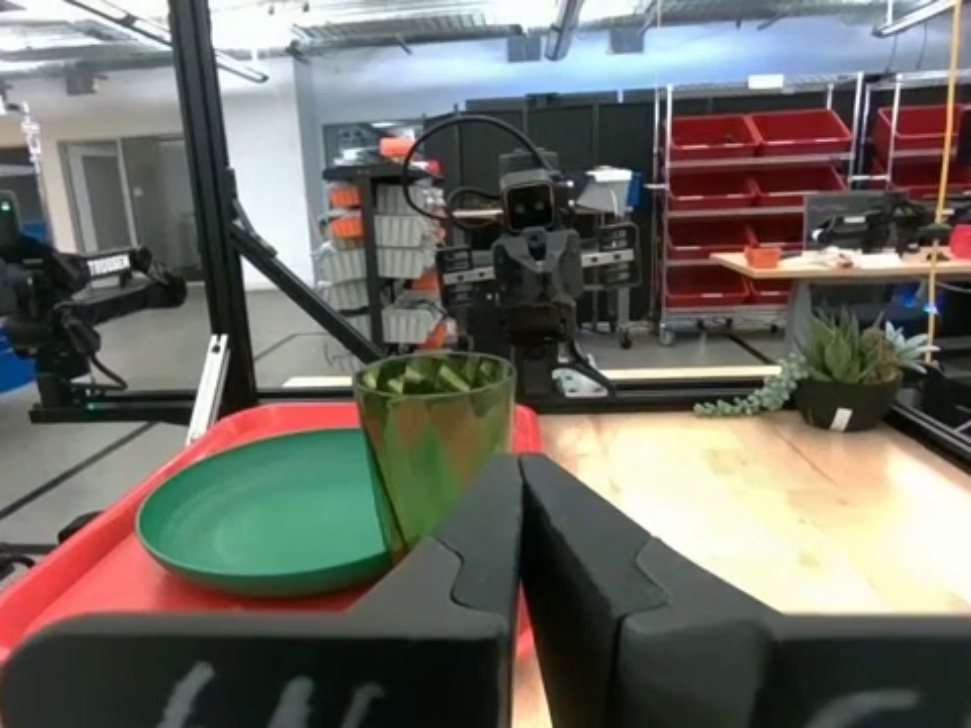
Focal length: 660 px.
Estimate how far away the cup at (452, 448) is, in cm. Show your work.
Physical size ≈ 7.3 cm
Edge pixels: (371, 463), (511, 439)
Size in pixels = √((511 - 371)² + (463 - 439)²) = 142 px
Depth = focal length · physical size / size in pixels = 660 · 7.3 / 142 = 33.9 cm
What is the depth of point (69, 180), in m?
5.146
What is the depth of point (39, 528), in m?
2.502
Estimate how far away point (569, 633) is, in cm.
7.4
